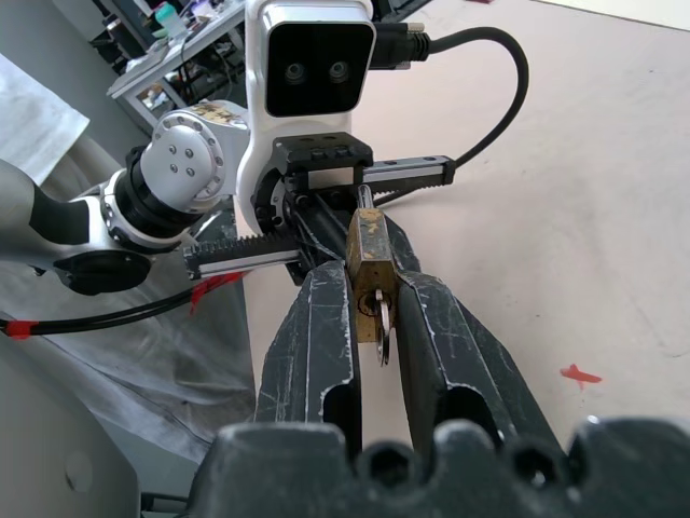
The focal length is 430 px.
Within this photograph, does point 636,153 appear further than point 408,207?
No

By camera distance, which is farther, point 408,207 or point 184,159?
point 408,207

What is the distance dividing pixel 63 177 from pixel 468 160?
594 mm

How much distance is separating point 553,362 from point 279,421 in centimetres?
17.4

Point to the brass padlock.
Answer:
(367, 249)

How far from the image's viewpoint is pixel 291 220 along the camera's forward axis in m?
0.169

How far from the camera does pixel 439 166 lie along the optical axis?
18.6 centimetres

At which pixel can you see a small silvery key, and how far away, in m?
(380, 325), 0.089 m

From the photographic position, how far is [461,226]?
0.279 metres

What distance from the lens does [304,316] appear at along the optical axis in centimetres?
7.3

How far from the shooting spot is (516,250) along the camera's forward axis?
245 millimetres

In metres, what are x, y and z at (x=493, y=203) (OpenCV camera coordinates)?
(0.100, -0.034, 0.278)

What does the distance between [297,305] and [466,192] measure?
245 mm

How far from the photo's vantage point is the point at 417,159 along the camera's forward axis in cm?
18.6

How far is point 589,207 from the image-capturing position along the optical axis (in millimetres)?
239

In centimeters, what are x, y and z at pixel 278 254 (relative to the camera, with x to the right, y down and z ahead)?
(-2.5, -0.1, 17.6)

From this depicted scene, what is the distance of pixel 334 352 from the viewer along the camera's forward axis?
0.065m

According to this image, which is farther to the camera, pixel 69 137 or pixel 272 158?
pixel 69 137

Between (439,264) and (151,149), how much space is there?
0.195 m
